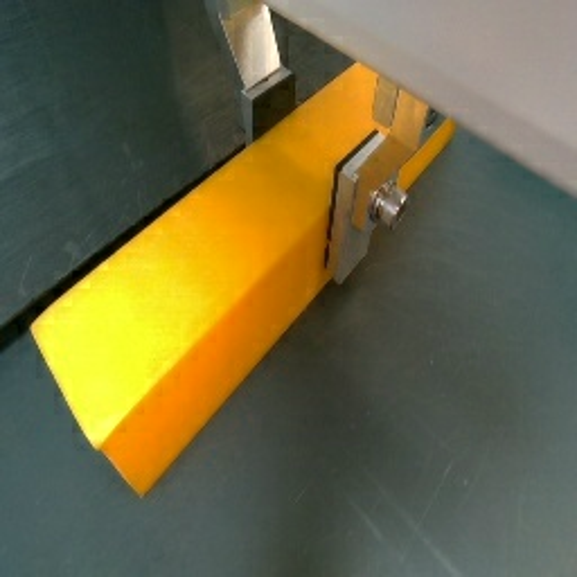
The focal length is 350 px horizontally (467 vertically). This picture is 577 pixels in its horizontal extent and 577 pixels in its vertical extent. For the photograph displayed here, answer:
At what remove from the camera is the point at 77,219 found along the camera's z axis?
0.484 ft

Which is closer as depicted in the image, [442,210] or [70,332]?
[70,332]

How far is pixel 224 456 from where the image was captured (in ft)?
0.38

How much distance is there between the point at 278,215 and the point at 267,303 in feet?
0.07

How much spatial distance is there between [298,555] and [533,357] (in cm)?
9.9

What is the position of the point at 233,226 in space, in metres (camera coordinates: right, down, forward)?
(-0.015, -0.015, 0.111)

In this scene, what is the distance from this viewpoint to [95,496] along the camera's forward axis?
0.11 meters

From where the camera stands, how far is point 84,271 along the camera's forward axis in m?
0.15

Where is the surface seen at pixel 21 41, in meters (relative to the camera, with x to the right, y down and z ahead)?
(-0.102, -0.074, 0.138)

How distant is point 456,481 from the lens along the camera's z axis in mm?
109

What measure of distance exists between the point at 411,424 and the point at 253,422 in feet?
0.17

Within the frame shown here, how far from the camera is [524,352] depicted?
0.424 ft

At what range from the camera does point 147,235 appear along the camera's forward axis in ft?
0.35

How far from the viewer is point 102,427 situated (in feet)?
0.27

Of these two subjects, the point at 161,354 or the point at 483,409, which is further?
the point at 483,409

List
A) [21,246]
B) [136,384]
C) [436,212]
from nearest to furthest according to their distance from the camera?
[136,384], [21,246], [436,212]

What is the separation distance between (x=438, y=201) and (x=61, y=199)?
0.17 m

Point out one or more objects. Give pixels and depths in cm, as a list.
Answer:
- bar (181, 323): 9.5 cm
